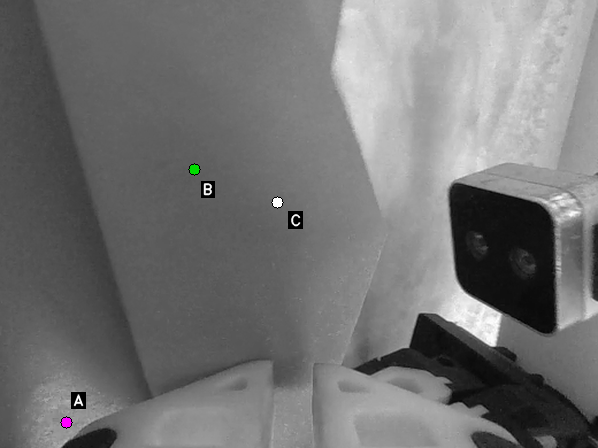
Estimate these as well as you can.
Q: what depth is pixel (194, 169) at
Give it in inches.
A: about 2.8 inches
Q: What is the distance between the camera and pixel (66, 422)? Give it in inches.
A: about 2.7 inches
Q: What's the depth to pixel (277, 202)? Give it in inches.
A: about 3.1 inches
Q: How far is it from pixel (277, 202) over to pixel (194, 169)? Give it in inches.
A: about 0.6 inches
